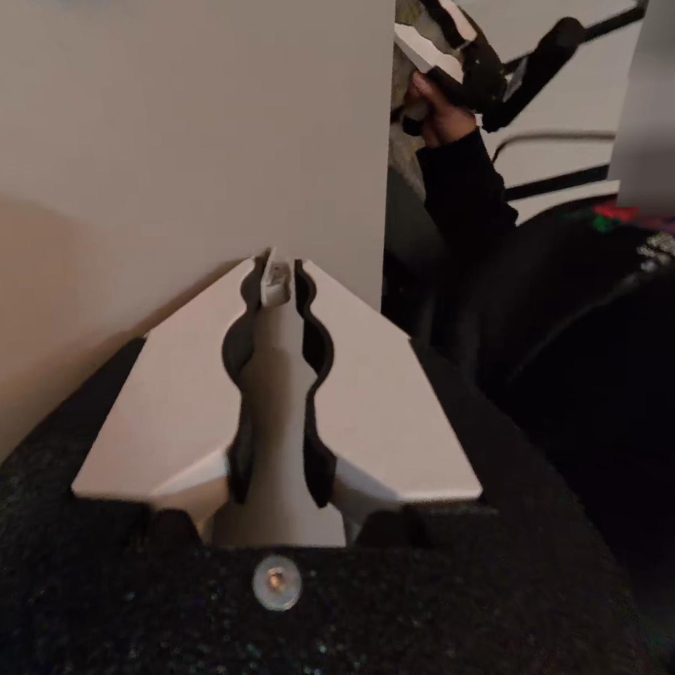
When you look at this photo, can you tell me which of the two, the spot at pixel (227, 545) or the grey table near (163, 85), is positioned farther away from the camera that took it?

spot at pixel (227, 545)

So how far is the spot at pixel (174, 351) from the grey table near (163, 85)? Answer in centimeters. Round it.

9

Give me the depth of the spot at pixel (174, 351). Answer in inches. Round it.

3

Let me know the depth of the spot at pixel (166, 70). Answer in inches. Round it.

5

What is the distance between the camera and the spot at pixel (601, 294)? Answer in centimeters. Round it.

31

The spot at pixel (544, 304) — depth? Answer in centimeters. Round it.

33

